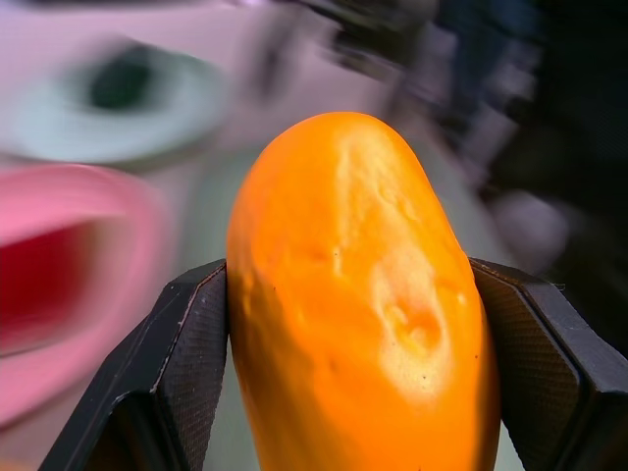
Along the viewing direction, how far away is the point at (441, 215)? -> 3.3 in
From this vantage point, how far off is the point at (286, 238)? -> 3.0 in
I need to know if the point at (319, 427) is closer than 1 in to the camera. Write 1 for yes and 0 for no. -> 0
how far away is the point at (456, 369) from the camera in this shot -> 2.6 in
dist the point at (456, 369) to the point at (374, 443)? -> 0.8 in
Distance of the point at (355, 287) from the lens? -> 2.7 in
